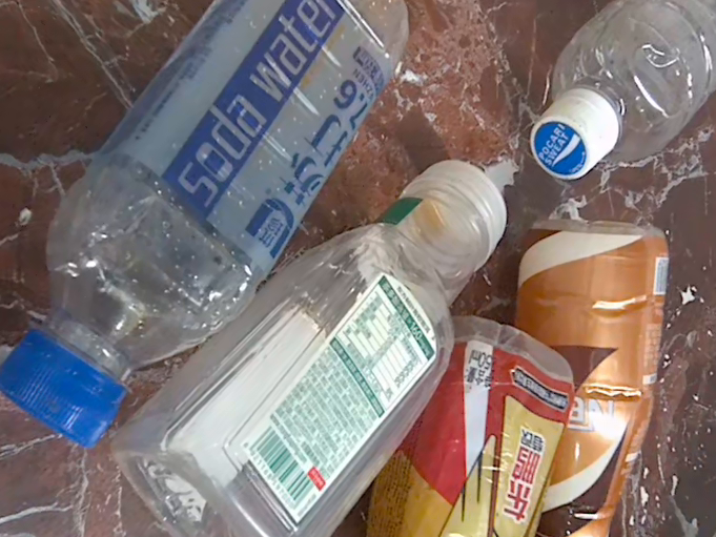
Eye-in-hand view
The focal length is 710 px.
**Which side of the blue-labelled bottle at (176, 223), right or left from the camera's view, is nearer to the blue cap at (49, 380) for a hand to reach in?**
Left.

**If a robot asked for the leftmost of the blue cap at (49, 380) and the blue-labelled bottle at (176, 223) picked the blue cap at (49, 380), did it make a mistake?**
No.

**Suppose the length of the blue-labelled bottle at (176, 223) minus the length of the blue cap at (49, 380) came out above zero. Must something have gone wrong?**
No.

